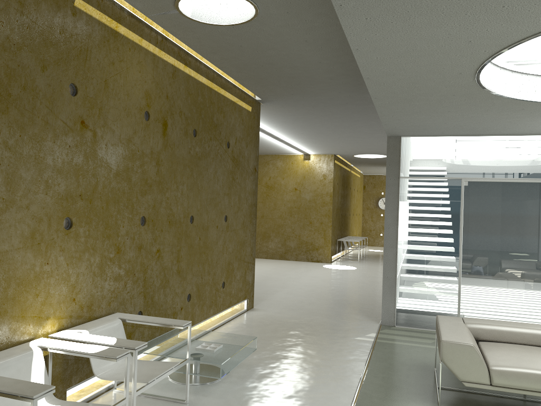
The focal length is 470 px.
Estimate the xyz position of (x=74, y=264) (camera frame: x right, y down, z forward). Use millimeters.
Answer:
(-1493, 466, 3575)

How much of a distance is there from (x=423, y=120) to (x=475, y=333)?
2.44 metres

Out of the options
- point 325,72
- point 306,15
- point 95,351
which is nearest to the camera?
point 95,351

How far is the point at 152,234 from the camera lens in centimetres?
462

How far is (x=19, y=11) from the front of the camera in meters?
3.02

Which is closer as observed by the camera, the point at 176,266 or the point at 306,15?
the point at 306,15

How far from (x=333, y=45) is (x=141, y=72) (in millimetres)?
1944

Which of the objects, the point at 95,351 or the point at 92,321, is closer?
the point at 95,351

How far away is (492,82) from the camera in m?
4.06

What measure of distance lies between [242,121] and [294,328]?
3013 mm

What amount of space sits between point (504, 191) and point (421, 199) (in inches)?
41.4

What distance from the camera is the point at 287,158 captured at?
47.9 feet

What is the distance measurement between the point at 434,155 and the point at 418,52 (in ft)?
11.9

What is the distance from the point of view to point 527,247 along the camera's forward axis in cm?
613

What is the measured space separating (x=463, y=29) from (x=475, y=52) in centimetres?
45

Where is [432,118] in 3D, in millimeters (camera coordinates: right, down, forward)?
(1853, -964, 5361)

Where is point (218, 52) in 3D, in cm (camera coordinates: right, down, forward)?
(-56, -165, 513)

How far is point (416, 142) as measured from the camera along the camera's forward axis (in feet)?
21.7

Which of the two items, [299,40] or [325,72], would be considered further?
[325,72]

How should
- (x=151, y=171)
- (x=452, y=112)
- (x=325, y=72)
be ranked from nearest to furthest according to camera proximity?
1. (x=151, y=171)
2. (x=452, y=112)
3. (x=325, y=72)

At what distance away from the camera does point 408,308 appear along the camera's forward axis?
6.60 metres

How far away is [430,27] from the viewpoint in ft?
8.95

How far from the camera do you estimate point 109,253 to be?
13.0 ft
